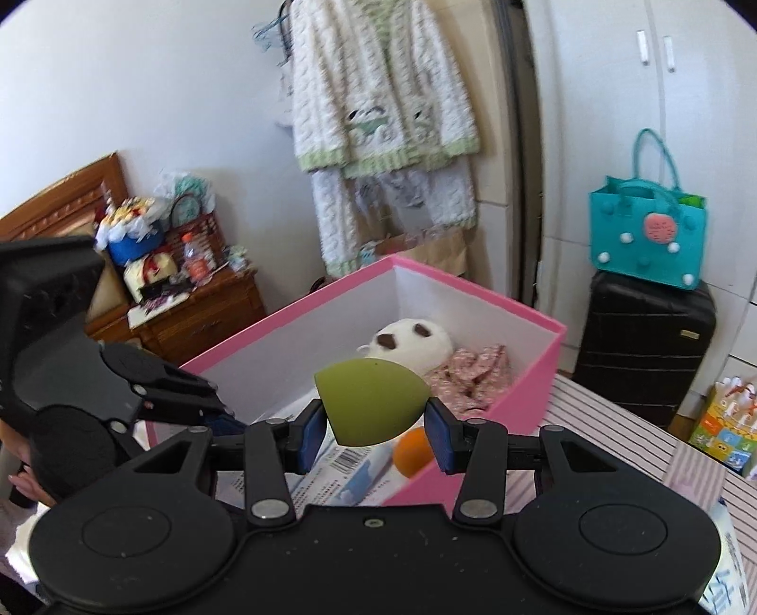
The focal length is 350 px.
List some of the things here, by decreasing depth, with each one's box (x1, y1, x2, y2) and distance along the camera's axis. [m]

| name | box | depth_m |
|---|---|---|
| wooden nightstand | [131, 267, 266, 365] | 1.064 |
| plastic bottle | [182, 233, 212, 286] | 1.029 |
| white knit cardigan | [292, 0, 479, 178] | 0.790 |
| black suitcase | [573, 272, 716, 427] | 0.664 |
| colorful gift bag | [589, 128, 707, 290] | 0.580 |
| pink storage box | [184, 256, 565, 510] | 0.320 |
| white plush toy | [366, 319, 454, 376] | 0.320 |
| orange ball | [393, 427, 434, 478] | 0.265 |
| white plastic package | [292, 442, 392, 516] | 0.259 |

